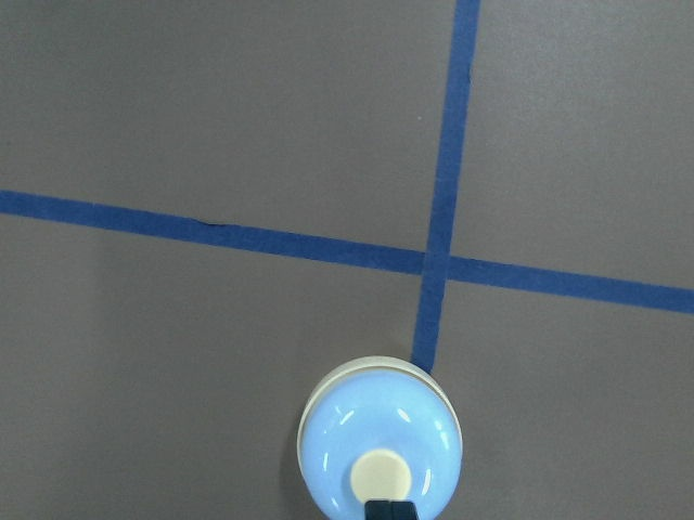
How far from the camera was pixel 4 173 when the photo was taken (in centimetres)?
21.0

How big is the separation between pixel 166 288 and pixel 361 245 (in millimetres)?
83

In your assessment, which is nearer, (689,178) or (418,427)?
(418,427)

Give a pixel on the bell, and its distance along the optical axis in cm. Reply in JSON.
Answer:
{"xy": [380, 439], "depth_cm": 17.1}

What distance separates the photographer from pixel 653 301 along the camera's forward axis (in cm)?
20.6

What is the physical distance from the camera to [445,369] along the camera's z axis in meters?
0.21

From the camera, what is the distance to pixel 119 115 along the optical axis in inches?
8.26

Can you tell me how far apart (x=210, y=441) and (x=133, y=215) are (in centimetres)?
10.0

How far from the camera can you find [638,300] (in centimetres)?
20.6

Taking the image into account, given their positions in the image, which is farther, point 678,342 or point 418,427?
point 678,342

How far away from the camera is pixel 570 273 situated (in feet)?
0.68

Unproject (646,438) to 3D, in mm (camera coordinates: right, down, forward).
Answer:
(124, 74, 206)

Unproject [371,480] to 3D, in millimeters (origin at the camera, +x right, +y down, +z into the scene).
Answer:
(8, 75, 167)

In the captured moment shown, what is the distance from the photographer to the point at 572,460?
0.21 meters

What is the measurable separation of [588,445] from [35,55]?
0.28 meters

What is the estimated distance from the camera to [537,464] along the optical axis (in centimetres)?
20.6

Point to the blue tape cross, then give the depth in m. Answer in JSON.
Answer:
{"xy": [436, 263], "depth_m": 0.208}

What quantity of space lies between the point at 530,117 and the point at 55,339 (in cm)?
21.9
